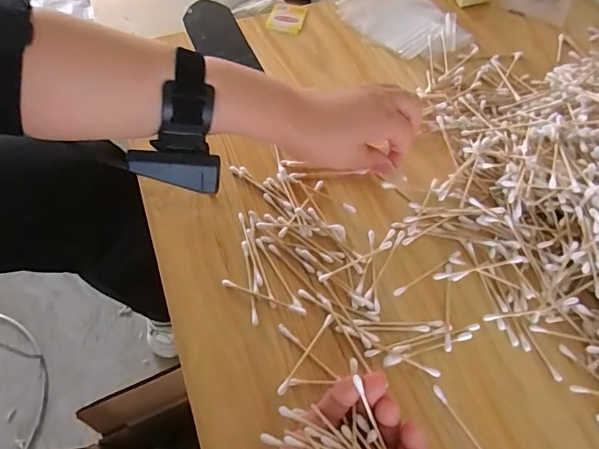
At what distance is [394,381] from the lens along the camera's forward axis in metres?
0.345

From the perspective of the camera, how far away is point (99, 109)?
30.0 centimetres

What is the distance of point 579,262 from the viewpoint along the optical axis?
0.368 m

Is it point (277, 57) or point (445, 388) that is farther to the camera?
point (277, 57)

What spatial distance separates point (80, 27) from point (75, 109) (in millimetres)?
52

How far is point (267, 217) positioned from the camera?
398 mm

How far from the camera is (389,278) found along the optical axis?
38.1 cm

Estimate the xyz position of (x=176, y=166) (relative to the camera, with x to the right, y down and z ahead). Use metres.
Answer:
(-0.094, -0.044, 0.337)

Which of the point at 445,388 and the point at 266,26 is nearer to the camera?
the point at 445,388

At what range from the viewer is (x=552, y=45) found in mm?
521

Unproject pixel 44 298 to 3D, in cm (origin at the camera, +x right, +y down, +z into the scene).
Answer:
(-48.5, 14.1, 84.3)

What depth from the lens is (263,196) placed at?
1.344 feet

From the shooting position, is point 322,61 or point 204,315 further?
point 322,61

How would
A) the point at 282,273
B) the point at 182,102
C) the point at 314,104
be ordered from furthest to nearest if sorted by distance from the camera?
the point at 282,273
the point at 314,104
the point at 182,102

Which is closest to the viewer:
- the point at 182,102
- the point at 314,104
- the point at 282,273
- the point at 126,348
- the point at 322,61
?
the point at 182,102

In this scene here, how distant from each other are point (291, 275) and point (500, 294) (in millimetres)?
169

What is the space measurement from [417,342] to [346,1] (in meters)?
0.399

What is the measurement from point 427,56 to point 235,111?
0.274m

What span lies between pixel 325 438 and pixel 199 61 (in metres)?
0.267

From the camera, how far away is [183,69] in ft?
1.024

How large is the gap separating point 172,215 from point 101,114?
121 mm

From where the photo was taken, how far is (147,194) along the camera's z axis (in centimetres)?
40.5

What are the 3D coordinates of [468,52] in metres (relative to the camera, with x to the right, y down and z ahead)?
(0.185, -0.190, 0.504)
